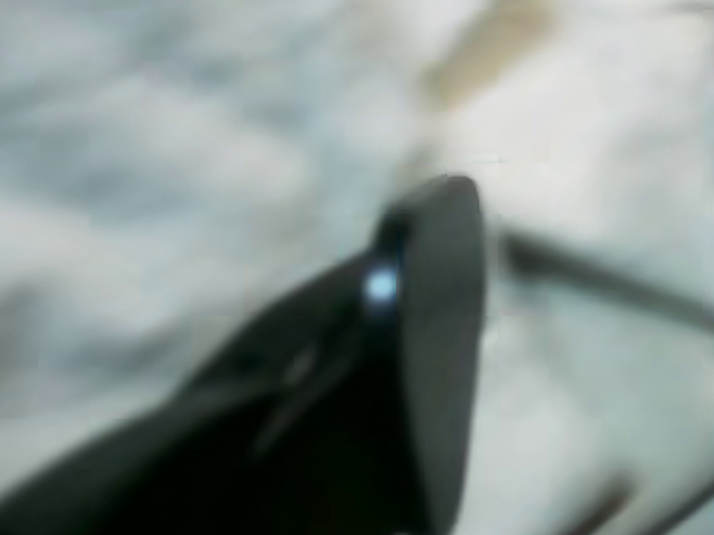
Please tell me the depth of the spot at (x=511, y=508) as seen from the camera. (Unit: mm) Depth: 182 mm.
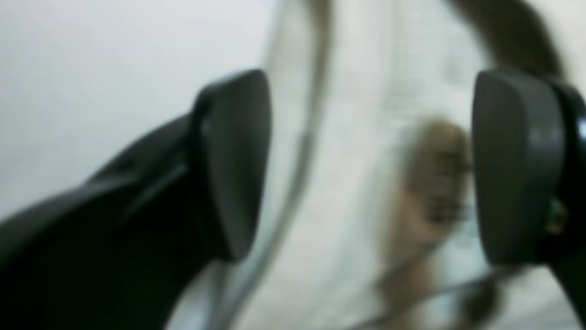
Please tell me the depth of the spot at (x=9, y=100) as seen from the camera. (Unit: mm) Depth: 128 mm.
